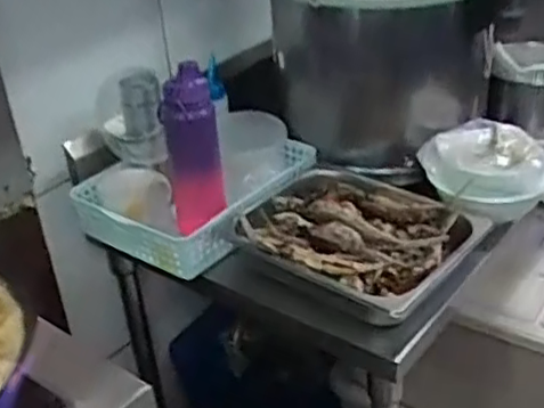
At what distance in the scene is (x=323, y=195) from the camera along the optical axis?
1133mm

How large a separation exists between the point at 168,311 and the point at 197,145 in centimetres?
41.1

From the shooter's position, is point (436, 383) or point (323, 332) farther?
point (436, 383)

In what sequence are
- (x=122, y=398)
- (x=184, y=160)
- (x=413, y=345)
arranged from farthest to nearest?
(x=184, y=160) > (x=413, y=345) > (x=122, y=398)

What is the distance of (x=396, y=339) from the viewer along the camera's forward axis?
3.230 ft

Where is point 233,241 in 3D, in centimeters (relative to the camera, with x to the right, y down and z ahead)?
(-5.4, 5.1, 103.9)

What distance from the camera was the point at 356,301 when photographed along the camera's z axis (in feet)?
3.19

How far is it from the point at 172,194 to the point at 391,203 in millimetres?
340

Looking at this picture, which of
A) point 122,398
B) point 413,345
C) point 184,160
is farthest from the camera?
point 184,160

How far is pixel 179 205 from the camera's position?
1.18 metres

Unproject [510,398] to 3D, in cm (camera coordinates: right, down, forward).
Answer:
(46.1, 37.6, 144.8)

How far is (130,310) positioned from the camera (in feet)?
4.57

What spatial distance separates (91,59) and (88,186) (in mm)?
297

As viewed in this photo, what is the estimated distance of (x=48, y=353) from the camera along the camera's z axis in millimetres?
866

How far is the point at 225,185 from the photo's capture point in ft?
3.62

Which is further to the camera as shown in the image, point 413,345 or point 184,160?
point 184,160

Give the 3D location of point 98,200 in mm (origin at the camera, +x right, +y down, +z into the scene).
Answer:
(-269, -6, 1163)

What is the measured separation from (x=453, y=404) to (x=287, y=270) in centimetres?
63.8

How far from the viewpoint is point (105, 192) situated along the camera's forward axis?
1.17m

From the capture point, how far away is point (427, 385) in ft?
4.71

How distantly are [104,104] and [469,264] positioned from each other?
0.60m

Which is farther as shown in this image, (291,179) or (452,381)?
(452,381)

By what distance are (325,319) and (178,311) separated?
0.43m
